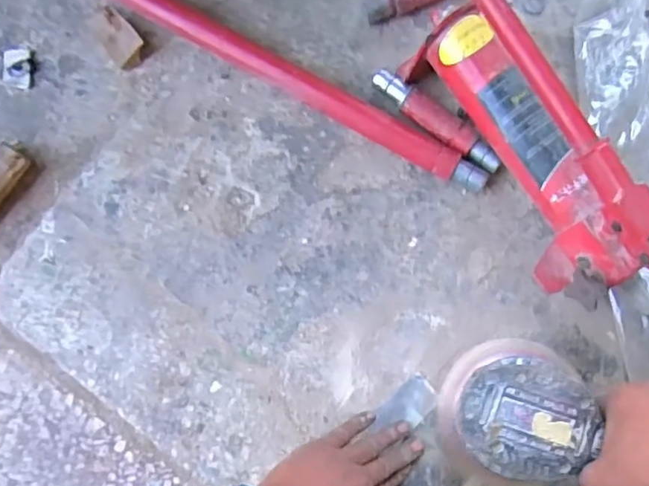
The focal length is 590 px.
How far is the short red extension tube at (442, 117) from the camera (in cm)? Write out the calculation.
Edge pixels: (373, 74), (500, 164)
Physical size ≈ 15.7 cm
Size in pixels = √((500 − 373)² + (164 − 74)²) = 156 px
Distance from the camera = focal length × physical size ÷ size in pixels = 590 × 15.7 ÷ 156 = 59.4 cm
